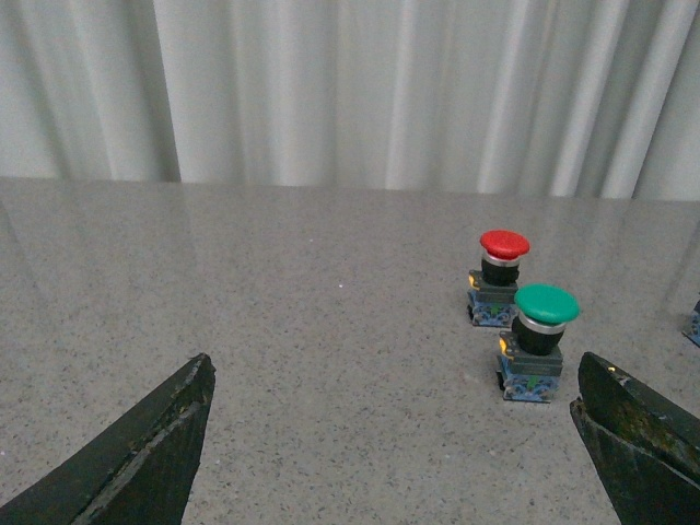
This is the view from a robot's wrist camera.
### How wide is the red cap, for grasping purposes (centimetres)? Answer in a sentence.
The red cap has a width of 3.6 centimetres.

